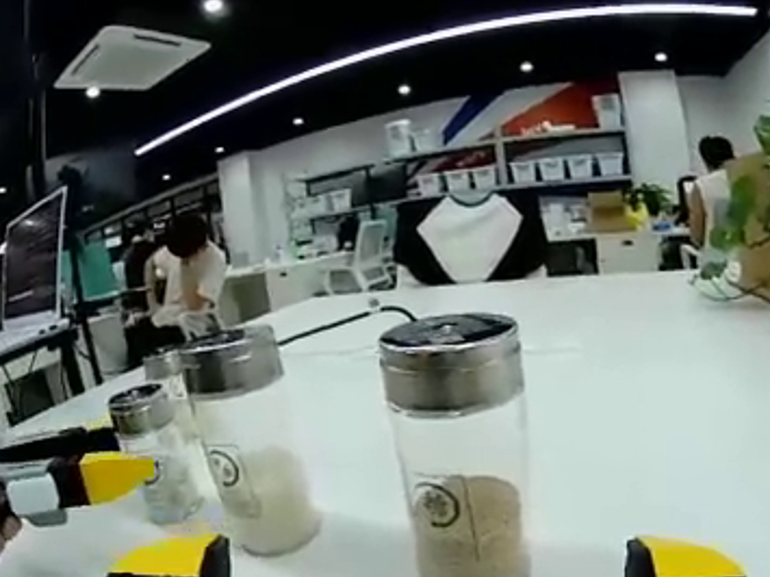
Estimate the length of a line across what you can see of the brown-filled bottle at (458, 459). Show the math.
True span ≈ 4.8 cm
Opposite edges: (400, 466), (525, 452)
Span in the image = √((525 - 400)² + (466 - 452)²) = 126 px
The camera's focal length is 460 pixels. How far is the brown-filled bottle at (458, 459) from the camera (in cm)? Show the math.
Distance from the camera = focal length × true span / span in the image = 460 × 4.8 / 126 = 17.5 cm
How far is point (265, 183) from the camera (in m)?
5.57
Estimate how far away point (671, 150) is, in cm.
411.2
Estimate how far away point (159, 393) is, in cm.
25.9
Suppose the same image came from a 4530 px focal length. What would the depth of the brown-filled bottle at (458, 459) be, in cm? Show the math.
Distance from the camera = focal length × true span / span in the image = 4530 × 4.8 / 126 = 172.6 cm
